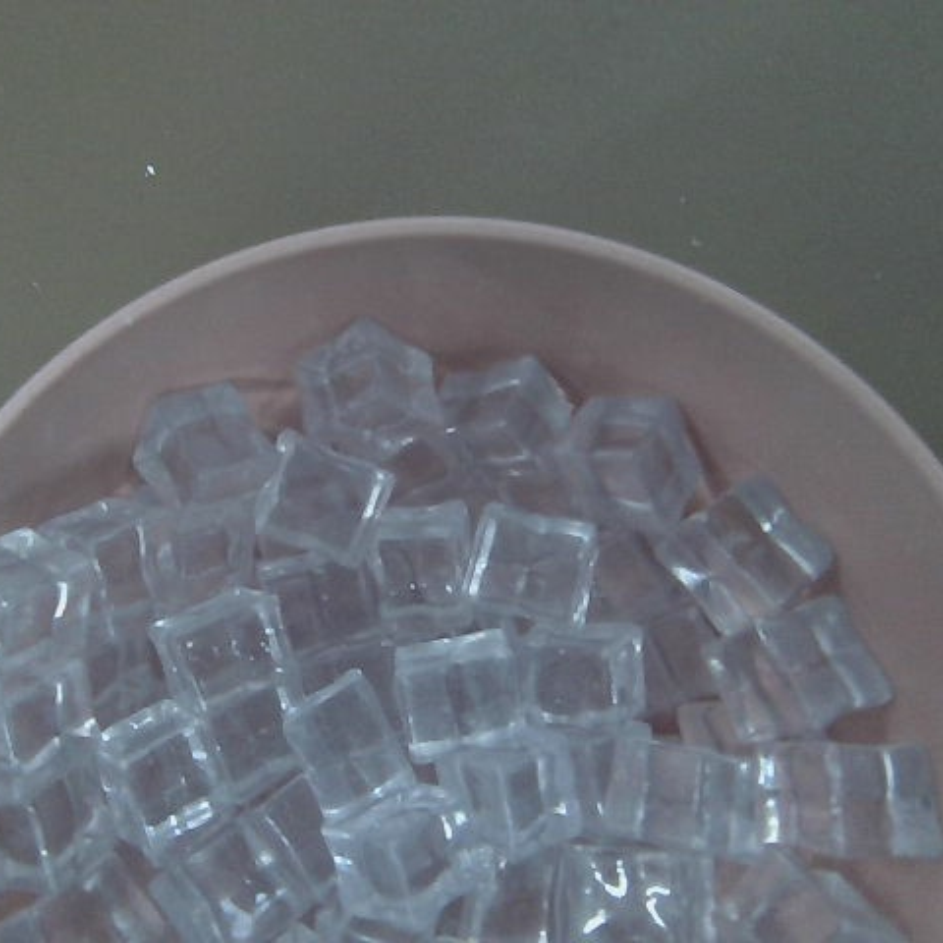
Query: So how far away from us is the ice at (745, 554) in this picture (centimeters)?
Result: 20.8 cm from the camera.
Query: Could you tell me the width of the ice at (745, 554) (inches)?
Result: 1.1 in
